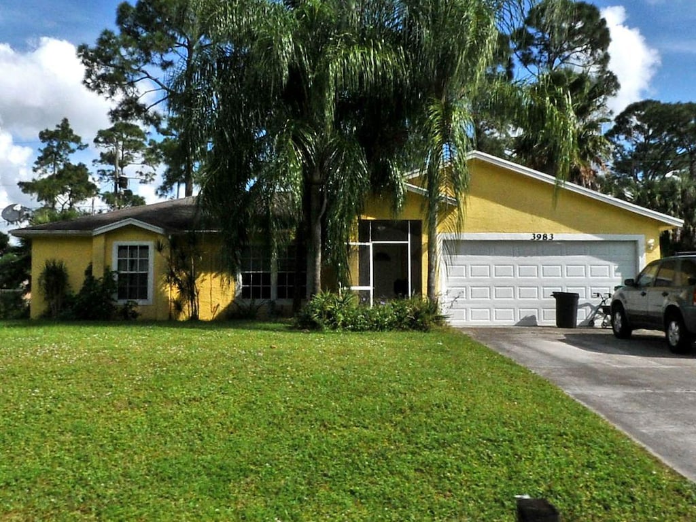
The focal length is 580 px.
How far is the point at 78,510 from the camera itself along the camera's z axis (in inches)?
170

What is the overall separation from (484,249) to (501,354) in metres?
5.49

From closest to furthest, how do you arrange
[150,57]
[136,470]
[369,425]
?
[136,470] < [369,425] < [150,57]

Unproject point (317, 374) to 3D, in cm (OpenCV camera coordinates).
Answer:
(-40, 145, 740)

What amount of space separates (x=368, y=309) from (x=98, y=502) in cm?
823

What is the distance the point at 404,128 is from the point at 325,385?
7374mm

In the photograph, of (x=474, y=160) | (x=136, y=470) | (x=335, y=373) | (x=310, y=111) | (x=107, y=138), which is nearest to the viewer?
(x=136, y=470)

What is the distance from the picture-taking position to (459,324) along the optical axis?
48.9 ft

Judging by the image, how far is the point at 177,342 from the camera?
32.4 feet

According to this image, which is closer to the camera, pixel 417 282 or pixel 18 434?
pixel 18 434

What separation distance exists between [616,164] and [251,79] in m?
41.5

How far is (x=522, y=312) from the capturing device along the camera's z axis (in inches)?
590

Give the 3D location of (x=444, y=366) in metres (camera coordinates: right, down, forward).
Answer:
(1.37, 1.48, 8.15)

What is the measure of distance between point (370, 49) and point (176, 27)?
54.1ft

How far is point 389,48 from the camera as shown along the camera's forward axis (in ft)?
38.4

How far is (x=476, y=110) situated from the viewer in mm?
12711

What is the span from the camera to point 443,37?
1132 cm

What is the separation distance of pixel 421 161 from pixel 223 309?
6.91 metres

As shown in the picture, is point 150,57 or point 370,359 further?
point 150,57

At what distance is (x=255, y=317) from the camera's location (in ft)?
50.4

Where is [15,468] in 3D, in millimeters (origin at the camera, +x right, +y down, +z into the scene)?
(-2804, 1753, 4875)

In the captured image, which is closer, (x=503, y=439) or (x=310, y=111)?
(x=503, y=439)

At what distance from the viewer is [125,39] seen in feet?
84.2
